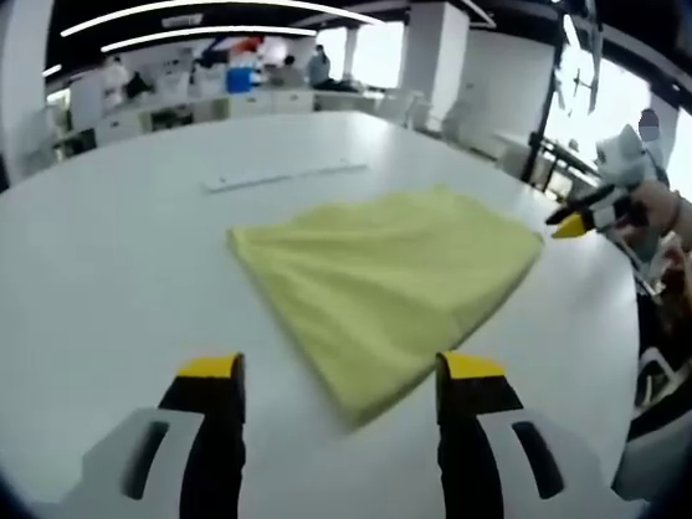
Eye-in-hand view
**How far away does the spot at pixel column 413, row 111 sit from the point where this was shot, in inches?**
Estimated at 91.4 inches.

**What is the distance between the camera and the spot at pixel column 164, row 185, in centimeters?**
Looks like 33.6 centimeters.

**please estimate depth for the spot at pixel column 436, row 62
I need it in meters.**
Close to 3.181 meters.

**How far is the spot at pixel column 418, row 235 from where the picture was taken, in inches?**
That's 11.6 inches.

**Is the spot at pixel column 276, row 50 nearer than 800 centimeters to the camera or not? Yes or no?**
Yes.

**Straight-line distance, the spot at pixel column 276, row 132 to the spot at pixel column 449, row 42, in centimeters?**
Somewhere around 438.9 centimeters.

